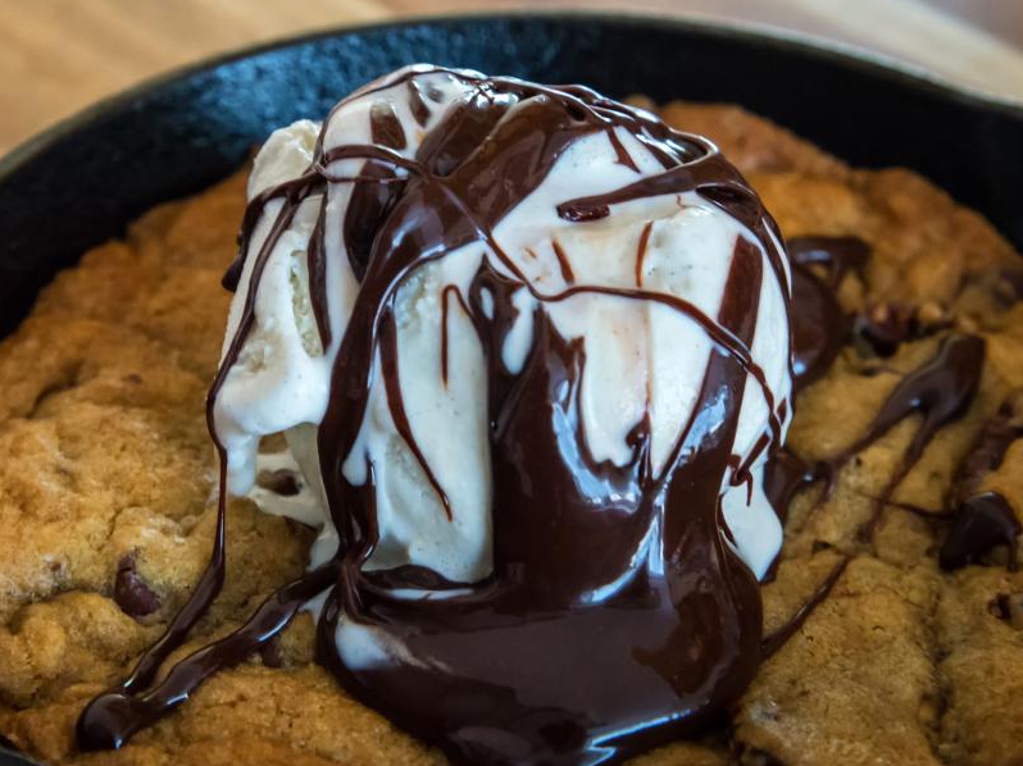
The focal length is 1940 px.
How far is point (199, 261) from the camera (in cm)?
26.9
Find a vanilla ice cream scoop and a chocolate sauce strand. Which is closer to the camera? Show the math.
Vanilla ice cream scoop: at (439, 309), depth: about 21.5 cm
Chocolate sauce strand: at (905, 401), depth: about 24.7 cm
Compare the depths: 21.5 < 24.7
Answer: vanilla ice cream scoop
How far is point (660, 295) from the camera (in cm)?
21.6
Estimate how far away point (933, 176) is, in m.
0.279
